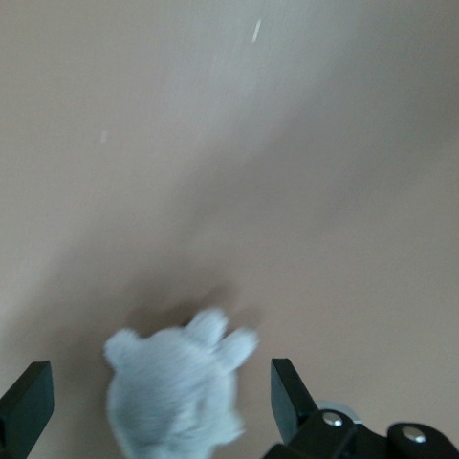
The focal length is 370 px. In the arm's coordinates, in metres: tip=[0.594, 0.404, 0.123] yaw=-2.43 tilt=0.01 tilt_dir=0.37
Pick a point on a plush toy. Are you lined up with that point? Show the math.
Plush toy: pixel (172, 386)
Spot straight below the gripper: (171, 292)
Gap right in the image ≈ 0.002 m
Gap up in the image ≈ -0.049 m
Image right, in the arm's axes = (cos(yaw), sin(yaw)) = (cos(-2.43), sin(-2.43)) = (-0.757, -0.653)
Image up, in the arm's axes = (-sin(yaw), cos(yaw)) = (0.653, -0.757)
Move = gap right × image right + gap up × image up = 0.002 × (-0.757, -0.653) + (-0.049) × (0.653, -0.757) = (-0.034, 0.036) m
New position = tip + move = (0.594, 0.404) + (-0.034, 0.036) = (0.560, 0.440) m
Length of the move = √((-0.034)² + 0.036²) = 0.050 m
Lined up (within 0.02 m)? 0.050 ≥ 0.02, so no
